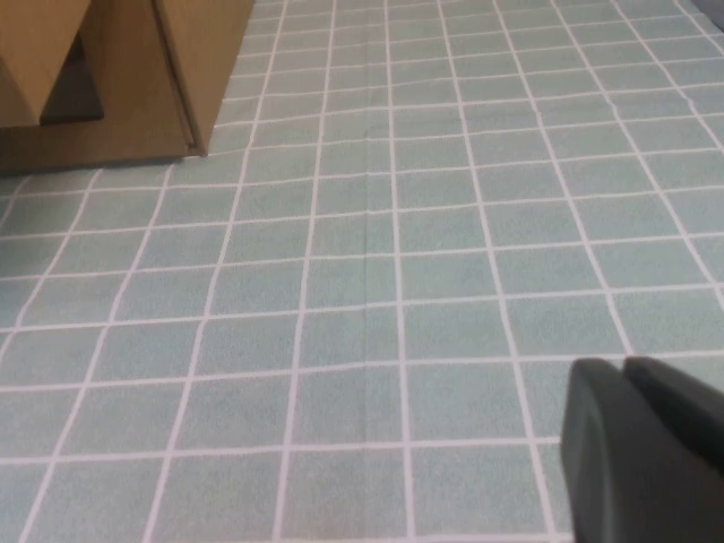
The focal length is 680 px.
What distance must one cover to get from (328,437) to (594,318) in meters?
0.130

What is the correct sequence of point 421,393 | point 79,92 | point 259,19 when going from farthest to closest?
point 259,19 > point 79,92 > point 421,393

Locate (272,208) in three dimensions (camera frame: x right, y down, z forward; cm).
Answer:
(-4.7, -4.1, 39.7)

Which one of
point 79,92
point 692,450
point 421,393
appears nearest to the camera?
point 692,450

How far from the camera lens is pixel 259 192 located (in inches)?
16.15

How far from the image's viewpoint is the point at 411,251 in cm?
35.4

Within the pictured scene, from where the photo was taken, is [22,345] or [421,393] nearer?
[421,393]

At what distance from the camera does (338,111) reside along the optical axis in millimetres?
477

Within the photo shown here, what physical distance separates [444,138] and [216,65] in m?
0.177

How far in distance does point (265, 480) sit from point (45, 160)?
29.1 cm

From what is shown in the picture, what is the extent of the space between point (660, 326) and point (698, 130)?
17.4 centimetres

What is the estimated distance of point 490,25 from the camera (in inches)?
21.99

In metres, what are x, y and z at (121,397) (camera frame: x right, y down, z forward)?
(-0.101, 0.052, 0.300)

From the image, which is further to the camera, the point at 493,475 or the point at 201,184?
the point at 201,184

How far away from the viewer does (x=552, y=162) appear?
402 mm

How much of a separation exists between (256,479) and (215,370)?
0.062 meters

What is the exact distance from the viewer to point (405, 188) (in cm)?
39.8

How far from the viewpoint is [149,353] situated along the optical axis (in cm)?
31.8

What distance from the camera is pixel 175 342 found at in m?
0.321

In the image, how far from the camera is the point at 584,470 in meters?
0.106

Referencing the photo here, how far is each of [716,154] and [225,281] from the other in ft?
0.932

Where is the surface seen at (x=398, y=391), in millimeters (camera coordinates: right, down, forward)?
(19, 47, 285)

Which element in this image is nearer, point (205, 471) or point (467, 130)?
point (205, 471)
